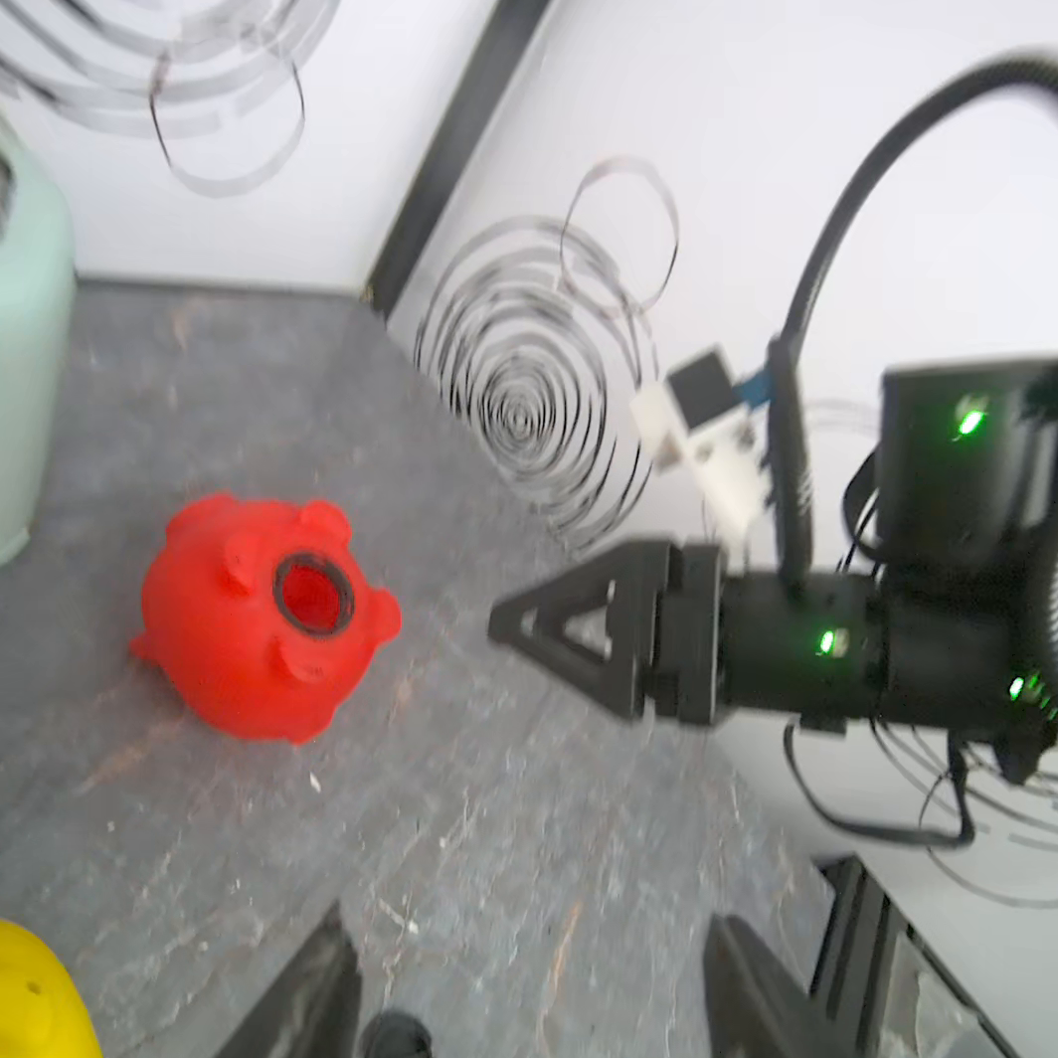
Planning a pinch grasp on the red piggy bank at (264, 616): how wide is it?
About 11.1 cm across.
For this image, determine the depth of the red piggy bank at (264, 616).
It's about 30.3 cm away.
